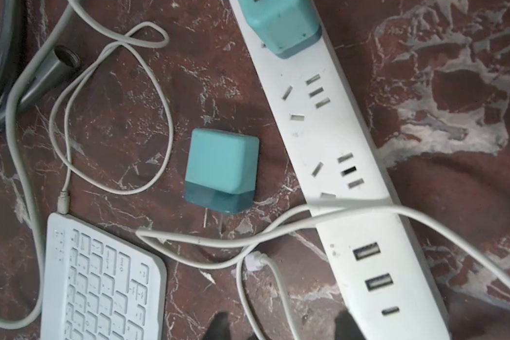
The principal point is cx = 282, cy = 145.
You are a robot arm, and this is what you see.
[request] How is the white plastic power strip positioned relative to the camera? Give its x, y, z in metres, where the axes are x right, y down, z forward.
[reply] (0.051, 0.064, 0.155)
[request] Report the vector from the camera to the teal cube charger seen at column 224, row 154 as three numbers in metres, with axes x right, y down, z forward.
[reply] (-0.033, 0.008, 0.198)
